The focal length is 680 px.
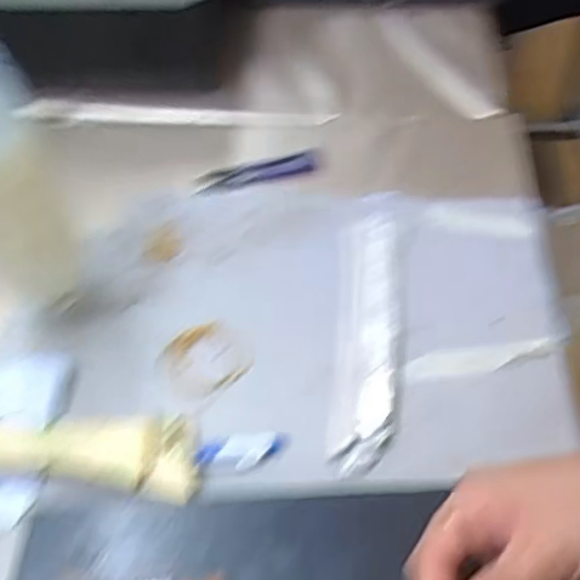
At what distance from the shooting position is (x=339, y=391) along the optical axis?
437 mm

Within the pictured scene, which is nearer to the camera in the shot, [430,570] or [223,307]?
[430,570]

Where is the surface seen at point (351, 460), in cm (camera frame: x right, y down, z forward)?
(3.7, 10.2, 40.9)

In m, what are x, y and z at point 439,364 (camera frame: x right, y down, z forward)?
(0.099, 0.049, 0.448)

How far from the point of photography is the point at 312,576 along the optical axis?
1.151 ft

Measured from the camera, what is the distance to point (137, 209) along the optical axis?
552 mm

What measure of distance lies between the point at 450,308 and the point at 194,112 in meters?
0.314

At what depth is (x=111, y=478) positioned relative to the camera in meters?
0.394

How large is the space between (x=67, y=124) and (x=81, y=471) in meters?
0.351

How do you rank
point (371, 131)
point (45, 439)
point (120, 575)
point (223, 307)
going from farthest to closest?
point (371, 131)
point (223, 307)
point (45, 439)
point (120, 575)

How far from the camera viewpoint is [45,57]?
0.614 metres

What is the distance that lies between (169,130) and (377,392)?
33.0 centimetres

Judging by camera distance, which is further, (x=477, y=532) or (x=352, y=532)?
(x=352, y=532)

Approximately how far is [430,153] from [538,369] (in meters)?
0.227

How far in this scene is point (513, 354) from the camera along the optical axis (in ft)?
1.483

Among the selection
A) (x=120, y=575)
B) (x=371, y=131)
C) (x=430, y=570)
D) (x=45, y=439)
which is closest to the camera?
(x=430, y=570)

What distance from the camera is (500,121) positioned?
59.5 centimetres

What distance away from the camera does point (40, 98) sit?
637 mm

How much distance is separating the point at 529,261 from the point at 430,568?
0.921 ft

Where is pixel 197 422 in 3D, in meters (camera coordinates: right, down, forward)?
(-0.059, 0.085, 0.435)

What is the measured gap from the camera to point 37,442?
1.373 ft

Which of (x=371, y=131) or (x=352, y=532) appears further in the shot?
(x=371, y=131)
